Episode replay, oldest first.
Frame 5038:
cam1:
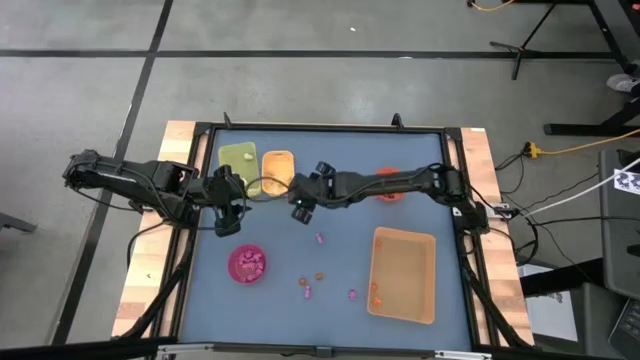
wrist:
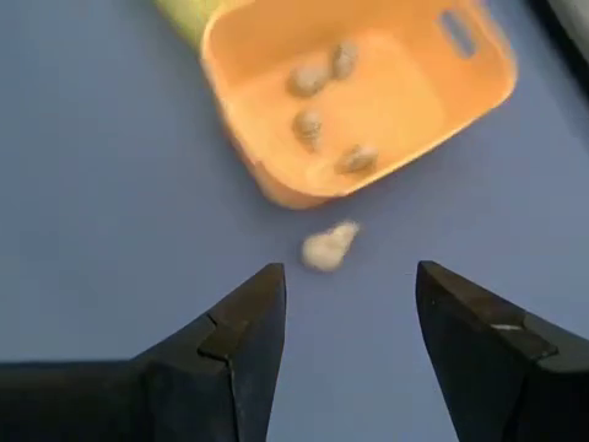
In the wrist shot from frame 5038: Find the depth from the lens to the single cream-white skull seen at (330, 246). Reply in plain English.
The picture puts the single cream-white skull seen at (330, 246) at a depth of 0.209 m.
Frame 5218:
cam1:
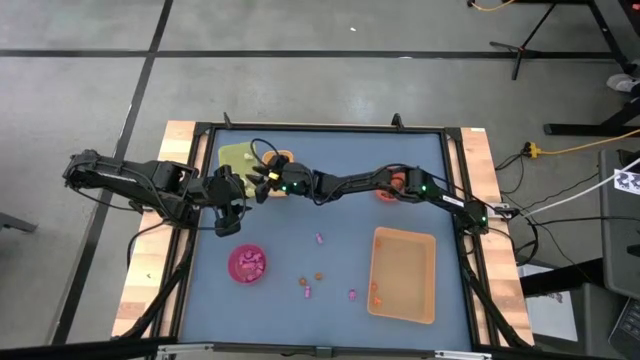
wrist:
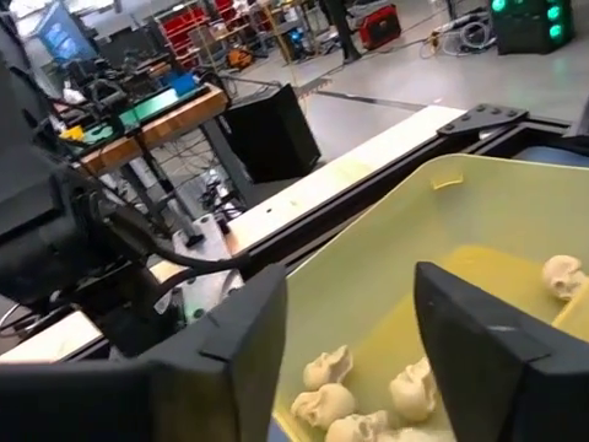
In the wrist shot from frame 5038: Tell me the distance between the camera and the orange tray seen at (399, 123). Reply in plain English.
The picture puts the orange tray seen at (399, 123) at a depth of 0.256 m.
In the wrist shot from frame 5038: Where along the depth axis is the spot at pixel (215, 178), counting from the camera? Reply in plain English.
The camera sees the spot at pixel (215, 178) at a depth of 0.226 m.
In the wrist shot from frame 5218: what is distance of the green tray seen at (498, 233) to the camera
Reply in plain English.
The z-distance from the camera to the green tray seen at (498, 233) is 0.255 m.
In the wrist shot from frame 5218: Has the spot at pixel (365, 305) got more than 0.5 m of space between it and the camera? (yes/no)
No.
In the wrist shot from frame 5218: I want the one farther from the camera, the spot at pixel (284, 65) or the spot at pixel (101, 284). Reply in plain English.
Given the spot at pixel (284, 65) and the spot at pixel (101, 284), the farther one from the lens is the spot at pixel (284, 65).
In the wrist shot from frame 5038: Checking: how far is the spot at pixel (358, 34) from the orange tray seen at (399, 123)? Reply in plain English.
The straight-line distance between the spot at pixel (358, 34) and the orange tray seen at (399, 123) is 0.066 m.
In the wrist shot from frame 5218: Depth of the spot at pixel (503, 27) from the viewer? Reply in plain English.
As far as I can tell, the spot at pixel (503, 27) is 2.755 m from the camera.
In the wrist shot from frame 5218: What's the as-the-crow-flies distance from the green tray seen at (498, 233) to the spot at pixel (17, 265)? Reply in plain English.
Measured in 3D, the distance from the green tray seen at (498, 233) to the spot at pixel (17, 265) is 0.301 m.
